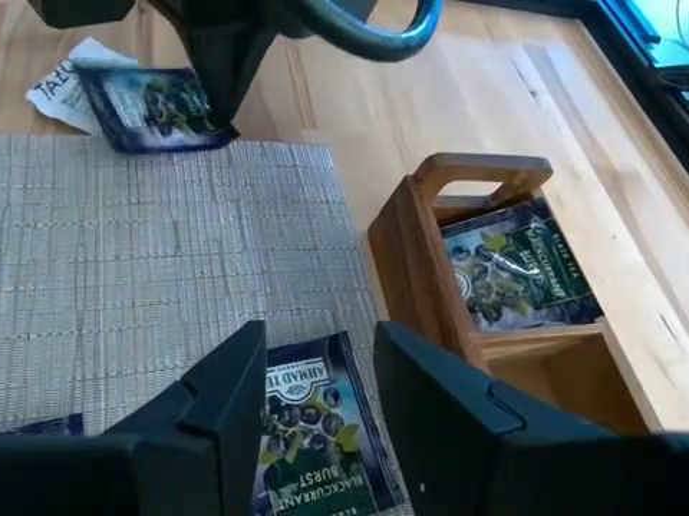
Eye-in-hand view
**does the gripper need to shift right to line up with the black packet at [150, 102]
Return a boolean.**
False

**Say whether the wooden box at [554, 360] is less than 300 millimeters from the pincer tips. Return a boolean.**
True

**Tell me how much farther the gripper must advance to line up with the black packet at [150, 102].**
That'd be 18.6 centimeters.

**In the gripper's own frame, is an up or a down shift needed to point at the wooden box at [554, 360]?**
It's down in the gripper's frame.

